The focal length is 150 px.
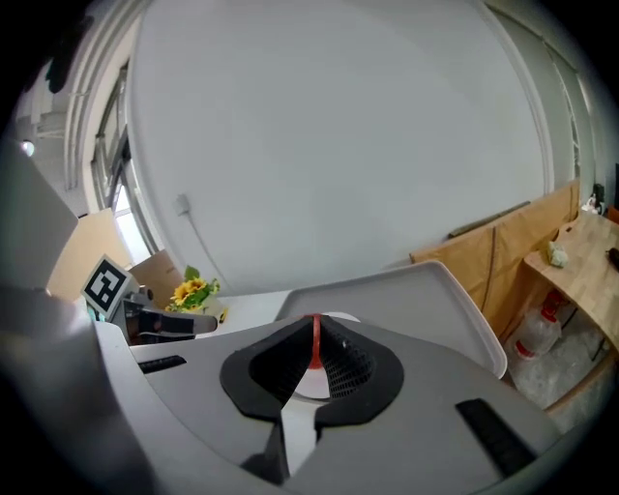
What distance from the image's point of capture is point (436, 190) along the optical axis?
1.282 ft

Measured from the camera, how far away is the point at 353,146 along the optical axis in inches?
15.17

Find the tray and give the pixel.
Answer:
(455, 299)

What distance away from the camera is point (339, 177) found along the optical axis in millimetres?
432

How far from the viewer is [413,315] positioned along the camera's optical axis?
0.686ft

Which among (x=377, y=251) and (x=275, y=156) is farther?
(x=377, y=251)

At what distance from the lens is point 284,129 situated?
1.275ft

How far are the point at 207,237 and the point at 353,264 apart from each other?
684 millimetres

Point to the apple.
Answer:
(315, 334)

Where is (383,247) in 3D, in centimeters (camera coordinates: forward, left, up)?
(50.2, -25.6, -0.2)

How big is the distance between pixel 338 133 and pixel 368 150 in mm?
107

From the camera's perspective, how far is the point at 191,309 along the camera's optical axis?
0.41 m

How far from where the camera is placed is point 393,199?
1.416 feet

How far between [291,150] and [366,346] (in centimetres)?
51.3

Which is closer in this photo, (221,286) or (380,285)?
(380,285)

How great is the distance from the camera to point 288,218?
0.52 meters

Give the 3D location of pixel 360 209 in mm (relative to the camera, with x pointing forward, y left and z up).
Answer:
(463, -155, 123)

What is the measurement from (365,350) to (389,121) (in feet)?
1.81

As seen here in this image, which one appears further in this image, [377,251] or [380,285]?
[377,251]
